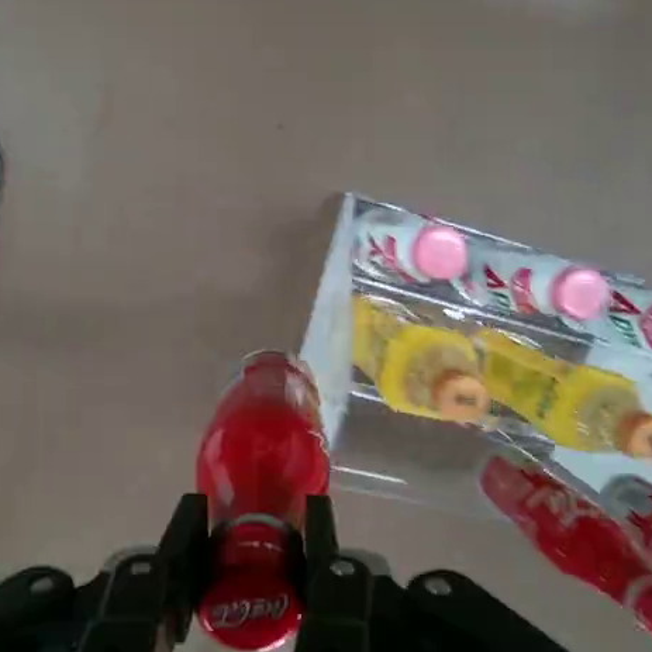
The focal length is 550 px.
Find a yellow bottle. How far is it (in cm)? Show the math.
Pixel: (586, 407)
Endpoints: (556, 441), (583, 366)
Size in the image = sqrt((583 - 556)^2 + (441 - 366)^2) = 80 px
Actual size ≈ 5.7 cm
Distance from the camera = focal length * actual size / size in the image = 550 * 5.7 / 80 = 39.2 cm
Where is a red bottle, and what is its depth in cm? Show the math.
Pixel: (573, 534)
Endpoints: (569, 574), (613, 520)
Size in the image = sqrt((613 - 569)^2 + (574 - 520)^2) = 70 px
Actual size ≈ 4.5 cm
Distance from the camera = focal length * actual size / size in the image = 550 * 4.5 / 70 = 35.4 cm
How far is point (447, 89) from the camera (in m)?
0.573
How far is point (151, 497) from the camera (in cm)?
63.8
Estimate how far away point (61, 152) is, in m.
0.549
